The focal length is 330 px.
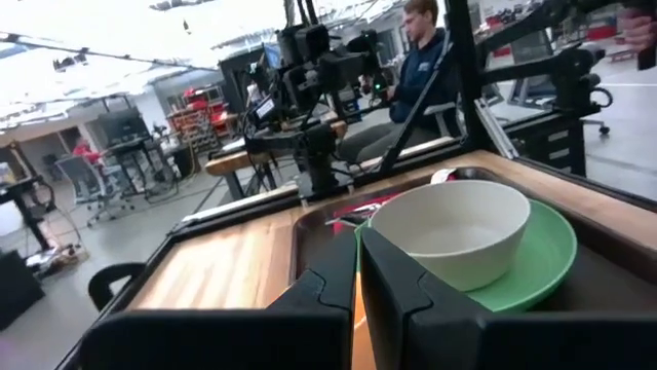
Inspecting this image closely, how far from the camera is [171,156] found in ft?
16.479

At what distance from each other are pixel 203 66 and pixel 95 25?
4.442ft

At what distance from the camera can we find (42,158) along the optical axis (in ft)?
14.524

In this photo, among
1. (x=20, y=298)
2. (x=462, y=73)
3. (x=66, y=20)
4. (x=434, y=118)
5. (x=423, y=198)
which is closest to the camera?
(x=423, y=198)

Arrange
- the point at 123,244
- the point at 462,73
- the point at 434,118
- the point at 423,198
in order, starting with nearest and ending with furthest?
1. the point at 423,198
2. the point at 462,73
3. the point at 434,118
4. the point at 123,244

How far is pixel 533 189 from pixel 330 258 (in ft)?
1.740

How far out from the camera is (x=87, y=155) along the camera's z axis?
458.5cm

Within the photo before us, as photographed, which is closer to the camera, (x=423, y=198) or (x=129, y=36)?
(x=423, y=198)

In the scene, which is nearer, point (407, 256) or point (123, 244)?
point (407, 256)

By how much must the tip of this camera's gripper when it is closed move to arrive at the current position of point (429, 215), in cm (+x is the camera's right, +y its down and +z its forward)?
(11.4, 1.6, 31.0)

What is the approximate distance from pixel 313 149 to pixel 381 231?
34.5 cm

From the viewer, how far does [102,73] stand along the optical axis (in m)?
4.481

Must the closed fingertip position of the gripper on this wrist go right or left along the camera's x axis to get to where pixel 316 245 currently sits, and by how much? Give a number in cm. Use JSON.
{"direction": "left", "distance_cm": 3.4}

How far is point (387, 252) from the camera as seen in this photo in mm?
85

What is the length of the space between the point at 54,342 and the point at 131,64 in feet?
12.228

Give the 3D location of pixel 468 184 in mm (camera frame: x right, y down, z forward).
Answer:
(165, -4, 399)

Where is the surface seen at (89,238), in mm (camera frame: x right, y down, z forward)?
(-3092, 657, 4215)

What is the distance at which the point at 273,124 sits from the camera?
81.8 cm

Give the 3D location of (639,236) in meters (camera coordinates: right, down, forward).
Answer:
(0.327, 0.052, 0.349)

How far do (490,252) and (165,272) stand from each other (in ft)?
1.860

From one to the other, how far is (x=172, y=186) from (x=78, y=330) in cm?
314.6

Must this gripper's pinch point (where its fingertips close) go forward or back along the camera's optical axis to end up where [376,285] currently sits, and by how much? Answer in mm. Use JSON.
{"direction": "back", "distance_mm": 29}

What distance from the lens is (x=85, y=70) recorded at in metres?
4.409

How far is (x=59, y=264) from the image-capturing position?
3.474 meters

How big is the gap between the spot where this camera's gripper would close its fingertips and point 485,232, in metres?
0.328

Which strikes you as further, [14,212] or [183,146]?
[183,146]

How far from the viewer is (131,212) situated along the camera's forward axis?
4622mm
